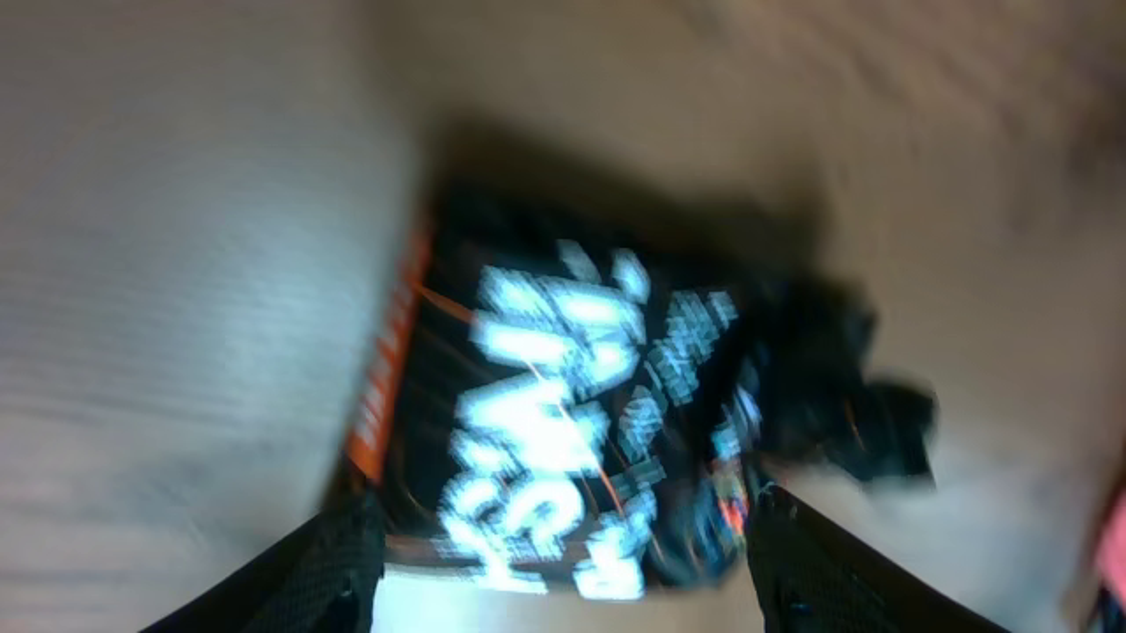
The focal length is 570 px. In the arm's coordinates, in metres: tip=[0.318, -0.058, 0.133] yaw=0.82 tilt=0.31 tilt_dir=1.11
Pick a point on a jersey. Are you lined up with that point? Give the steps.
Jersey: at (616, 422)
Where the gripper would land: (472, 314)
Gap right in the image ≈ 0.049 m
Gap up in the image ≈ -0.044 m
Image right, in the arm's axes = (cos(yaw), sin(yaw)) = (cos(0.82), sin(0.82)) = (0.682, 0.731)
Image up, in the arm's axes = (-sin(yaw), cos(yaw)) = (-0.731, 0.682)
Move = gap right · image right + gap up · image up = 0.049 · (0.682, 0.731) + (-0.044) · (-0.731, 0.682) = (0.066, 0.006) m
Goal = tip + move = (0.318, -0.058) + (0.066, 0.006) = (0.384, -0.052) m
Length of the move = √(0.066² + 0.006²) = 0.066 m
Lined up (within 0.02 m)? 0.066 ≥ 0.02, so no
